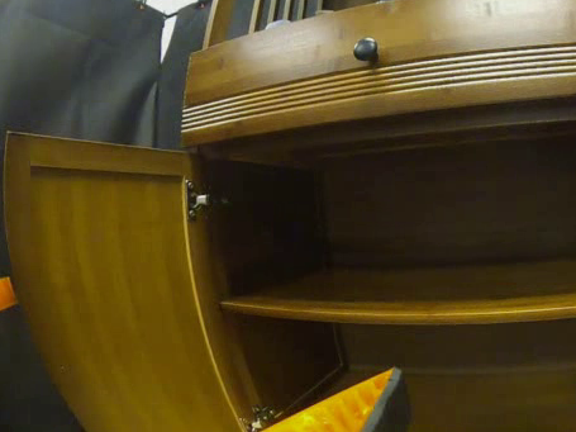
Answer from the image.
Need depth of the spot at pixel (x=294, y=37) from the camera. Measure in inches.

Roughly 17.8 inches from the viewpoint.

Taking 50 inches as the threshold, is the spot at pixel (x=165, y=183) beyond it from the camera? Yes or no?

No.

closer one? the spot at pixel (x=529, y=418) / the spot at pixel (x=344, y=364)

The spot at pixel (x=529, y=418).

Of the two, the spot at pixel (x=224, y=361) and the spot at pixel (x=366, y=276), which is closest to the camera?

Pretty sure it's the spot at pixel (x=224, y=361).

The spot at pixel (x=294, y=37) to the spot at pixel (x=529, y=418), how far? Measure in inches.

My estimate is 30.3 inches.

Compute the depth of the spot at pixel (x=482, y=264) in camera coordinates. Measure in inches.

Close to 27.4 inches.

The spot at pixel (x=366, y=276) and the spot at pixel (x=224, y=361): distance? Measure in inches.

The distance is about 12.2 inches.

